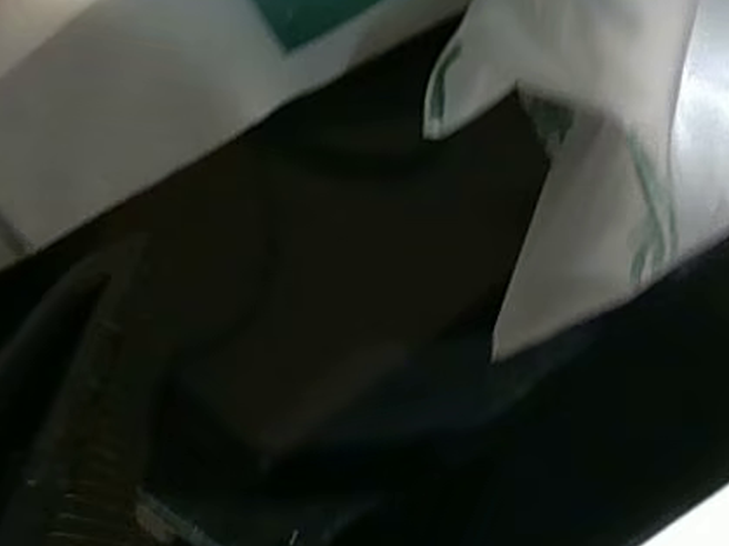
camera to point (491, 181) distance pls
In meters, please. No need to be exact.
0.17
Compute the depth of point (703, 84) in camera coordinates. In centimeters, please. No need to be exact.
14
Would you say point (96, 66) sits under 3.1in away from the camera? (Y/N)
N
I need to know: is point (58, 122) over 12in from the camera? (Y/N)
N
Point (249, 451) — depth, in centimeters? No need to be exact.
18
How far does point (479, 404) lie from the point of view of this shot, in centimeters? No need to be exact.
19
